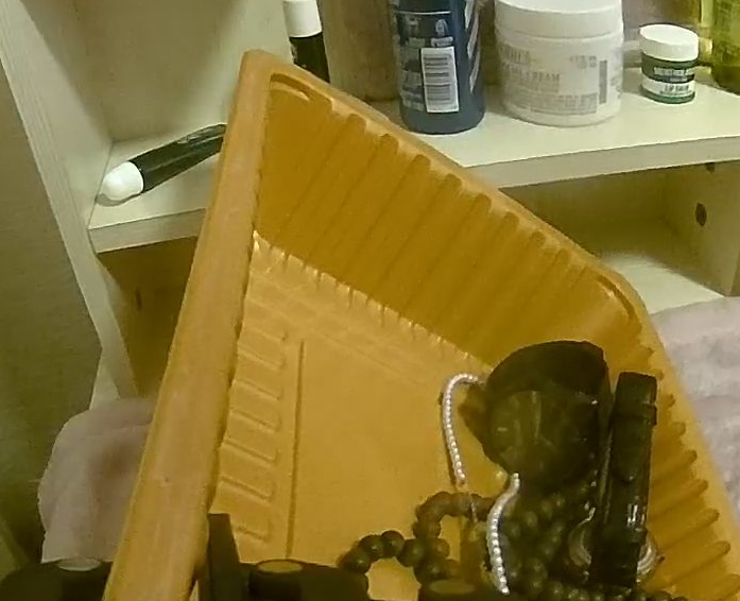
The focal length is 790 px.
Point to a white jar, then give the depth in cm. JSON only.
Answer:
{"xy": [561, 50], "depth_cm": 33.6}

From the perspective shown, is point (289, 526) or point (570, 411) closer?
point (289, 526)

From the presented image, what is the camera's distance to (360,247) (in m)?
0.304

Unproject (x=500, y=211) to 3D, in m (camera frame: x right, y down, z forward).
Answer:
(0.053, -0.035, 0.311)

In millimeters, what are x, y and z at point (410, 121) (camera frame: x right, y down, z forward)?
(21, -83, 365)

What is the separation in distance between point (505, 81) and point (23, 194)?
26.3 centimetres

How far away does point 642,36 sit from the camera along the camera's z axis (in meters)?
0.368

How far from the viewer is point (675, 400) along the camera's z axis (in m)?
0.295

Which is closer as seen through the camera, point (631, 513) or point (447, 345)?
point (631, 513)

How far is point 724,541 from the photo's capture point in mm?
239

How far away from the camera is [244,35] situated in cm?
37.8

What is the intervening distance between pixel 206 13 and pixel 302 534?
269 mm

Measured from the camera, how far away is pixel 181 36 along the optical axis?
1.220 feet

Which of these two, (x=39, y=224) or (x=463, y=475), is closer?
(x=463, y=475)

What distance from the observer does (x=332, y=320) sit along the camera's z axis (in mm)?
289

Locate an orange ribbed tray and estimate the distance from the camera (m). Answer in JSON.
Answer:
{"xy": [374, 217], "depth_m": 0.299}

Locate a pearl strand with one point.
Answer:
(449, 422)

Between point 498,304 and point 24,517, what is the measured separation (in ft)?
1.342

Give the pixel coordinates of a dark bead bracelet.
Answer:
[417,530]

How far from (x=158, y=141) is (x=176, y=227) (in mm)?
83

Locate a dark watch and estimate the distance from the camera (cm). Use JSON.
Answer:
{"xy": [535, 407], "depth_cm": 29.5}

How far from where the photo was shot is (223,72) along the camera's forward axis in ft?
1.271
